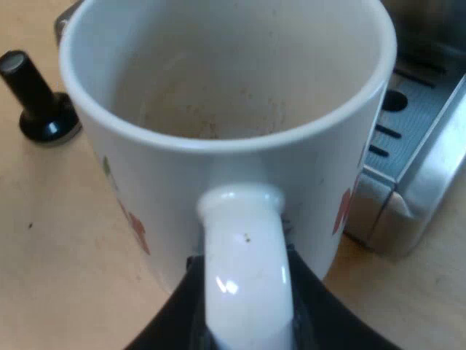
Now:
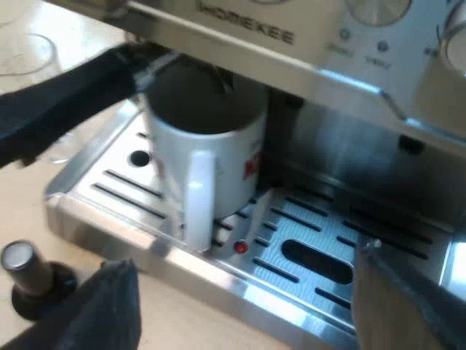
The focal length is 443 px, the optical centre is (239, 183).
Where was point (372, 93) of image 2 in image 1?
out of view
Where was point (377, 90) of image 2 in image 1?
out of view
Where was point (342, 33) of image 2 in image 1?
out of view
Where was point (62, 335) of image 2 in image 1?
on the gripper
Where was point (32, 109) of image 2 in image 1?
out of view
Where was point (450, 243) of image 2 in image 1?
out of view
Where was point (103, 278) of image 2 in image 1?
on the gripper
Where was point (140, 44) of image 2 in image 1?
out of view
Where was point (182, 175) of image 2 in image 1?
out of view
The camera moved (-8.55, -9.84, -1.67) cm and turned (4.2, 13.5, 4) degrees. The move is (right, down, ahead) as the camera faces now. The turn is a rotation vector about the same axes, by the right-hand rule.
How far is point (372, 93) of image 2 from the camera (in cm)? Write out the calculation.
Match in image 1: out of view, so can't triangulate
Depth by eye ~ 16.4 cm
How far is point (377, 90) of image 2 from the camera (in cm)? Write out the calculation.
Match in image 1: out of view, so can't triangulate
Depth by eye ~ 16.2 cm
